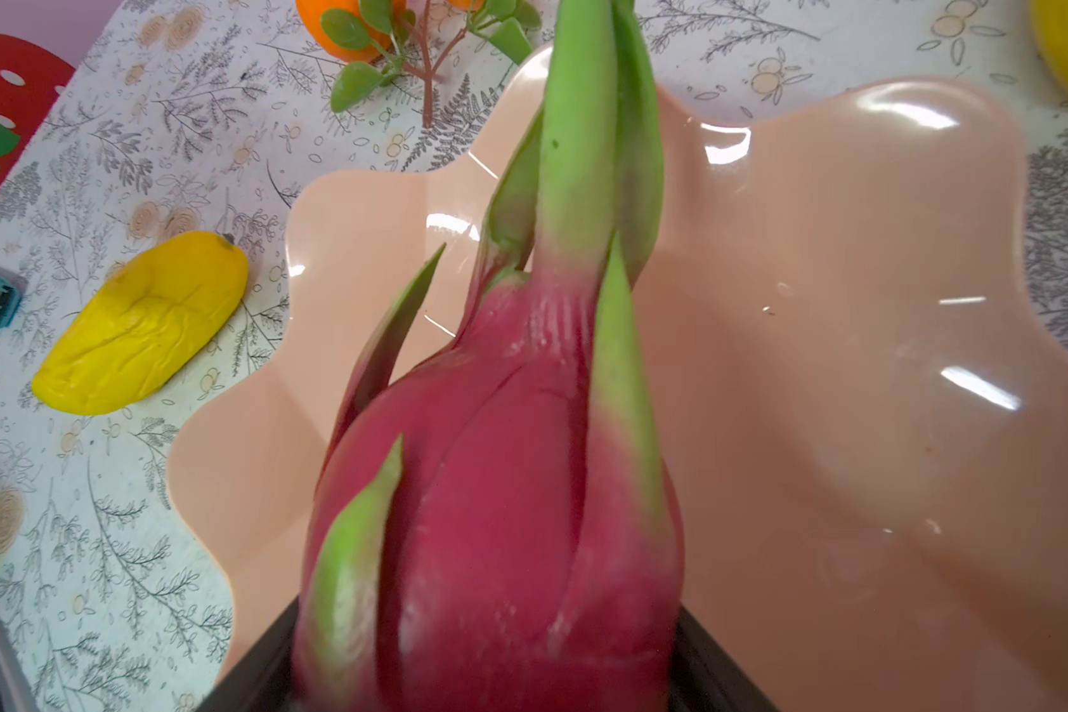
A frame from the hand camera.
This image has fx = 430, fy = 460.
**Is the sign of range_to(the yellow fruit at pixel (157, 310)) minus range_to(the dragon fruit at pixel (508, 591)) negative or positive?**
positive

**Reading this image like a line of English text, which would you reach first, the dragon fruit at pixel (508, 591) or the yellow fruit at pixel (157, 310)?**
the yellow fruit

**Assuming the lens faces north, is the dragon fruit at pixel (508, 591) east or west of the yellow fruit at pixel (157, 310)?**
east

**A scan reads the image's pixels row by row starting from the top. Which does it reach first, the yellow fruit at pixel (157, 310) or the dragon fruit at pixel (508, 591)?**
the yellow fruit

